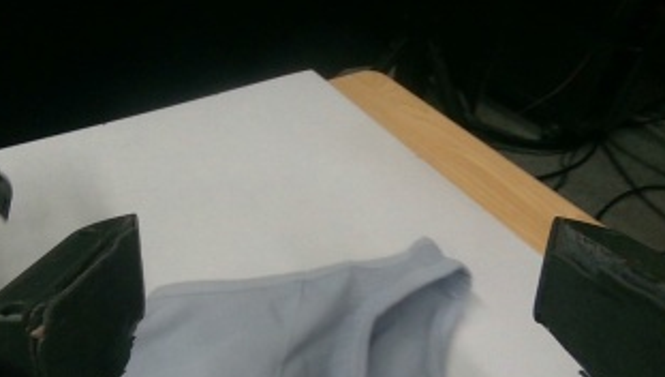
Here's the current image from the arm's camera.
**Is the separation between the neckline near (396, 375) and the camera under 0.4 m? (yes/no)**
yes

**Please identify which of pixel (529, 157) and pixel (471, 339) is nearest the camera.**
pixel (471, 339)

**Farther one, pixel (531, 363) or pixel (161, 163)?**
pixel (161, 163)

